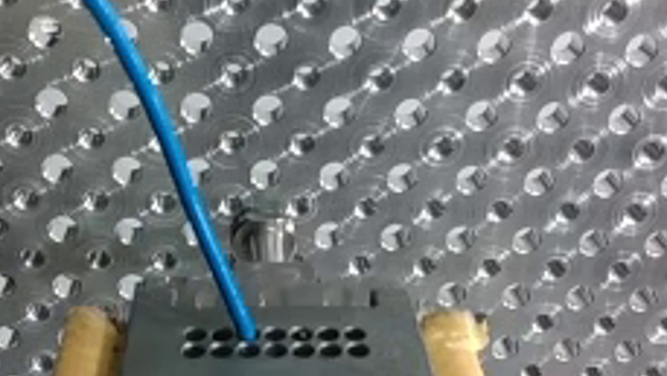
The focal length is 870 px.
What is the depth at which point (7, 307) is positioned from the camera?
10.51 inches

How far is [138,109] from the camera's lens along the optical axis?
242mm

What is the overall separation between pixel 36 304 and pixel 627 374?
0.638 ft

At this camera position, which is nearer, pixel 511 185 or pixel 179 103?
pixel 179 103

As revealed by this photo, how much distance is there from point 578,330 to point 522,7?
4.34 inches

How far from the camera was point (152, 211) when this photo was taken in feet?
0.838

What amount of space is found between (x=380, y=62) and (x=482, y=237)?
2.56 inches

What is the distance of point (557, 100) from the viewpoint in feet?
0.827

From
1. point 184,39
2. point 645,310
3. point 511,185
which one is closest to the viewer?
point 184,39

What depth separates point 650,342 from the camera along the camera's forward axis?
0.965 ft

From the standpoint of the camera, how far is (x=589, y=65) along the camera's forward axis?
24.8cm

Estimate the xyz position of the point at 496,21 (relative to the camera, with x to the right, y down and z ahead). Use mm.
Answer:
(43, -44, 240)

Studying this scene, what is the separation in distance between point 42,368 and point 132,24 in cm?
12.1

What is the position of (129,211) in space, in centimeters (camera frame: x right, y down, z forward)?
(-6.0, 0.7, 25.5)

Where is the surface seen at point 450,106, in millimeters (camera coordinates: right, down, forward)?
(32, -23, 250)

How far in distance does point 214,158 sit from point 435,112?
0.064 metres

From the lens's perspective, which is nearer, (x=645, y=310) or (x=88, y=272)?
(x=88, y=272)

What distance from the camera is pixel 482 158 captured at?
25.8 centimetres

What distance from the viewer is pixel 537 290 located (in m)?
0.281

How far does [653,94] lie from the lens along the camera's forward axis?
0.834ft

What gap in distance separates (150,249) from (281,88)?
0.064 metres

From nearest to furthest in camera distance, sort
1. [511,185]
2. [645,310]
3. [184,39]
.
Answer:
[184,39]
[511,185]
[645,310]
